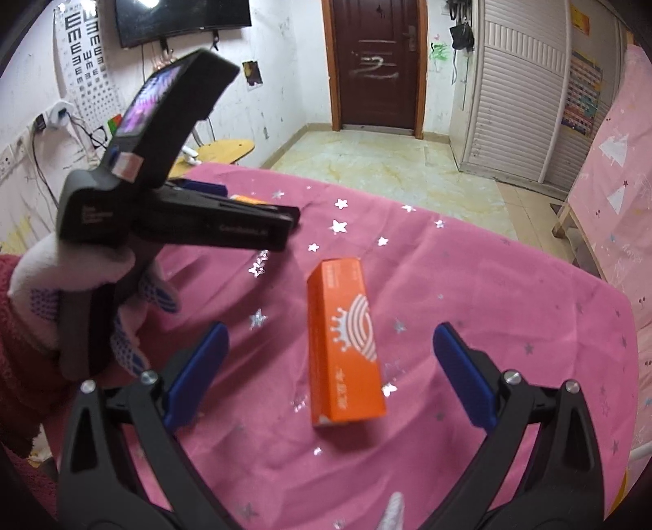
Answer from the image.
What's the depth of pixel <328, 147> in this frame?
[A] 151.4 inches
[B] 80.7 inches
B
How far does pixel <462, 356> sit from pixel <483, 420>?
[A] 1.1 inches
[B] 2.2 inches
A
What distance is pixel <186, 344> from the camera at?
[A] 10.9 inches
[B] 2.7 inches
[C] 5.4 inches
C
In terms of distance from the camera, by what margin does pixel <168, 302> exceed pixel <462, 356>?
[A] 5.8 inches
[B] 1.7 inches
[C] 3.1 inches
B
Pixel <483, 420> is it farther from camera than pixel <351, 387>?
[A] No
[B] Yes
A
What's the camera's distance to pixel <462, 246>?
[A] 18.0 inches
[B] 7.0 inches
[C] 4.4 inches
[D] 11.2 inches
B
